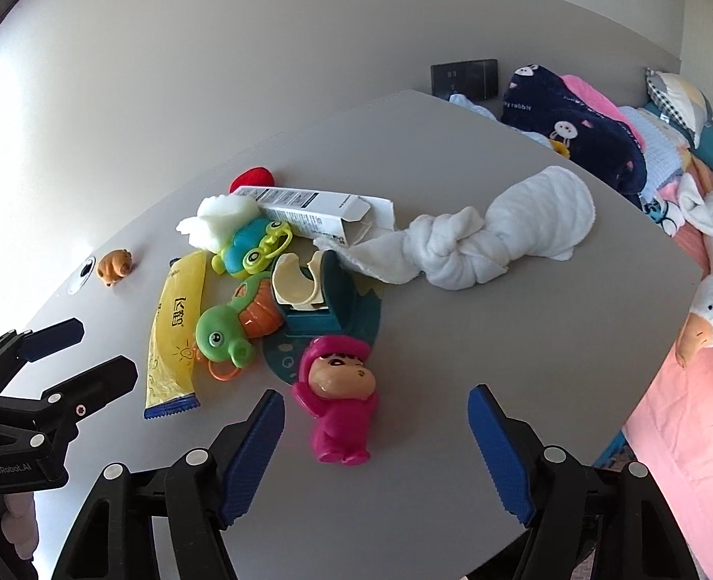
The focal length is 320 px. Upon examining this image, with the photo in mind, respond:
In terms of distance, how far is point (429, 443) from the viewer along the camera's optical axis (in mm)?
147

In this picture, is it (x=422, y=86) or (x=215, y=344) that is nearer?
(x=215, y=344)

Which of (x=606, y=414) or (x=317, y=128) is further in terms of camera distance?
(x=317, y=128)

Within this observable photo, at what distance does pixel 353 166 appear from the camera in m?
0.311

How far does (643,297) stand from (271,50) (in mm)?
484

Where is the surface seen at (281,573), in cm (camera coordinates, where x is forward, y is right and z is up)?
(11.3, -4.4, -14.9)

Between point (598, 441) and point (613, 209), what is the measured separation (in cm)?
22.2

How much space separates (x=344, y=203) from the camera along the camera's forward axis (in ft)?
0.695

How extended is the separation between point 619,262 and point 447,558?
0.798 ft

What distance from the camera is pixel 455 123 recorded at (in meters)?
0.347

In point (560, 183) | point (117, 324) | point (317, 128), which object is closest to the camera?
point (560, 183)

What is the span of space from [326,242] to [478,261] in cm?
9.2

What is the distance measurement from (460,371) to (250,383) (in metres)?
0.129

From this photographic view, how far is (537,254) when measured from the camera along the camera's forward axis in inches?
7.66

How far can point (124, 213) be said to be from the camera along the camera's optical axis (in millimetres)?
349

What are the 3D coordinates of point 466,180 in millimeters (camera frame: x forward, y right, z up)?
(269, 101, 104)

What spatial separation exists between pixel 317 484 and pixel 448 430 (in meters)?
0.076

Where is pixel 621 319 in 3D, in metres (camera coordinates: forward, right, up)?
(0.161, 0.183, -0.017)

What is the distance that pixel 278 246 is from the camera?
22.6 centimetres

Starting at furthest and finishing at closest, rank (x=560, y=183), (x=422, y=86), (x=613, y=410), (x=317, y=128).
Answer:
(x=422, y=86) > (x=317, y=128) > (x=560, y=183) > (x=613, y=410)

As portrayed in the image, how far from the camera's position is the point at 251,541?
12.6 cm

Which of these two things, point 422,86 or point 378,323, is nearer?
point 378,323

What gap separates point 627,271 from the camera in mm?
181
